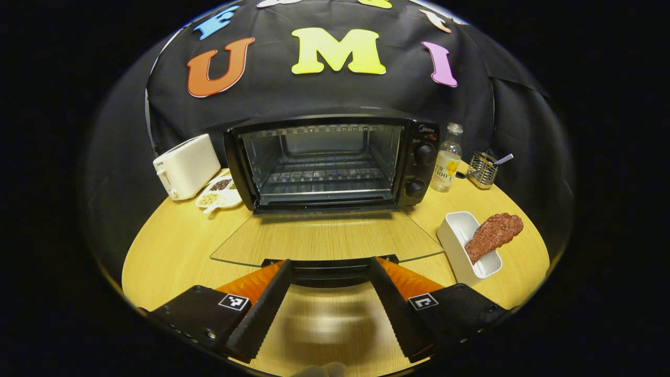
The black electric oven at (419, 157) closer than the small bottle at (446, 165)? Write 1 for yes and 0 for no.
1

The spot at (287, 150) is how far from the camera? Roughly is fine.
43 cm.

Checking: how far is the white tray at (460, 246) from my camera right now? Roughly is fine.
17 cm.

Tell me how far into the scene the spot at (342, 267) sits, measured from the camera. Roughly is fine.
14 cm.

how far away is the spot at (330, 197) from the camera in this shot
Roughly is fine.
30 cm.

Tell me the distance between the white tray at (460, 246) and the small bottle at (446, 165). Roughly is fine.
22 cm.

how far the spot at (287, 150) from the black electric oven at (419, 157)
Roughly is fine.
34 cm.

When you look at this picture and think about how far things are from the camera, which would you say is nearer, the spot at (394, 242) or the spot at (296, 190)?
The spot at (394, 242).

